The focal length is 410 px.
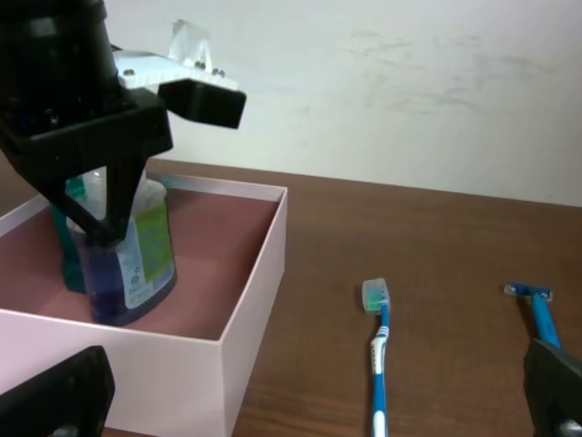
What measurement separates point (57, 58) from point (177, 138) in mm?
475

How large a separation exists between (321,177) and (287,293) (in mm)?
281

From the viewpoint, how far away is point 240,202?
0.378 m

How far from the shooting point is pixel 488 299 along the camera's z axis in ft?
1.276

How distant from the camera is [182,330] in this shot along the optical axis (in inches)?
13.27

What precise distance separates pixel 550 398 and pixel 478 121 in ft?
1.808

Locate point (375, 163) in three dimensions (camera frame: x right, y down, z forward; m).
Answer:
(0.128, -0.082, 0.610)

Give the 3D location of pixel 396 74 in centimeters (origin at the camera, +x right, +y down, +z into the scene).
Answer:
(14.4, -19.5, 54.5)

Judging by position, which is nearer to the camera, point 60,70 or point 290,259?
point 60,70

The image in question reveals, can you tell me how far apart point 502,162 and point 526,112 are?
75 millimetres

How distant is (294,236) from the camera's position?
473mm

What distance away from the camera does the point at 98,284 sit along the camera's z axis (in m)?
0.319

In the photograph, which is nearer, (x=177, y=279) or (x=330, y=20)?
(x=177, y=279)

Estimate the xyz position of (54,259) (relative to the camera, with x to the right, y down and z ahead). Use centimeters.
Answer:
(-20.5, 3.5, 35.9)

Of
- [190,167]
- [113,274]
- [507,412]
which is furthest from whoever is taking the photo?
[190,167]

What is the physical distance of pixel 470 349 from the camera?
0.330 meters

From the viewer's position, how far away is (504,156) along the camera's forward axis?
22.57 inches

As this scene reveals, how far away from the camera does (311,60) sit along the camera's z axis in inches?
21.85

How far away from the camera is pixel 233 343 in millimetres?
231

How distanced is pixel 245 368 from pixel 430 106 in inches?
17.40

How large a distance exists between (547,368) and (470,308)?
325 millimetres

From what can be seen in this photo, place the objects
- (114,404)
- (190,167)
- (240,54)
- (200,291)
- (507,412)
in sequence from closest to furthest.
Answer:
(114,404) < (507,412) < (200,291) < (240,54) < (190,167)

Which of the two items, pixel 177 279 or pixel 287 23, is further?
pixel 287 23
